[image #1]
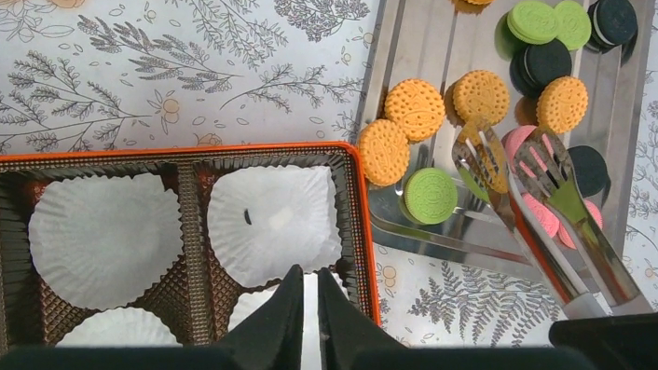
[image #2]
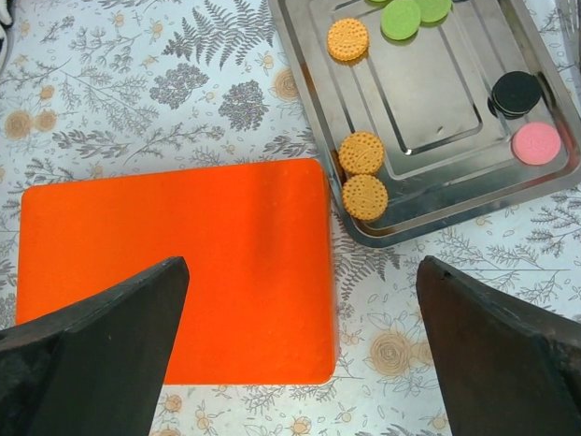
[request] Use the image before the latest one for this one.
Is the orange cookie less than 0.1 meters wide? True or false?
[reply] True.
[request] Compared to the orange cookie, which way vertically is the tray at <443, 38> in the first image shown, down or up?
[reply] Up.
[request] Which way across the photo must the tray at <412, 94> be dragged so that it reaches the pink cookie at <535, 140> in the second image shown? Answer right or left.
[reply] Right.
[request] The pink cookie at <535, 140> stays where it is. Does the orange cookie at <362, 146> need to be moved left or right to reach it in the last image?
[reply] Right.
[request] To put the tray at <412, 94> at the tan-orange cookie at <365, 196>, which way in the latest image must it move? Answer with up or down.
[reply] Down.
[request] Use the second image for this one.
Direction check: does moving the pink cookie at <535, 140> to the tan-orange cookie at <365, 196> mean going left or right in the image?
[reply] Left.
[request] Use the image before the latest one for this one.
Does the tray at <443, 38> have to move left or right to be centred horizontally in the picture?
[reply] Left.
